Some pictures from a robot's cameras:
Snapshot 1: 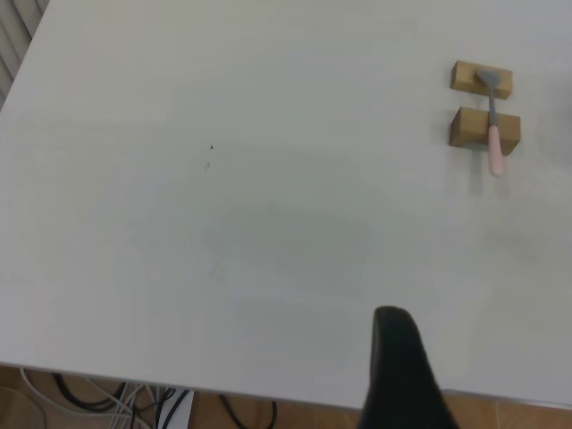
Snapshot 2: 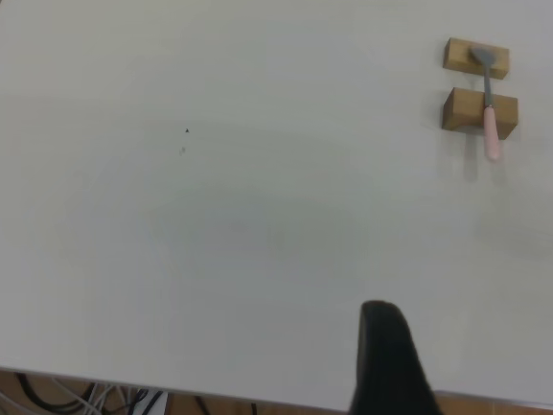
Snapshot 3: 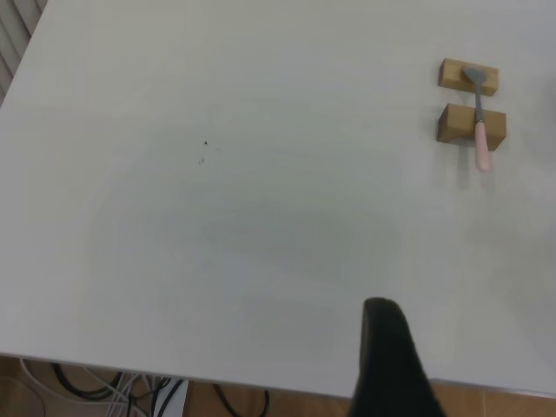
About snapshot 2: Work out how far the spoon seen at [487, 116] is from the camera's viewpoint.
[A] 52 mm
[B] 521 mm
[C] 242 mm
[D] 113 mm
B
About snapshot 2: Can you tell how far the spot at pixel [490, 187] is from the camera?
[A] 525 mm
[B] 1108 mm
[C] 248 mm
A
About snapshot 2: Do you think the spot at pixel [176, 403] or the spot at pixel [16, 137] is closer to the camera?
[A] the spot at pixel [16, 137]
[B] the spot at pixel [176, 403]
A
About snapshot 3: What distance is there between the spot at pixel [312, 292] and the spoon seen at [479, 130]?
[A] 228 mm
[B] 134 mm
A
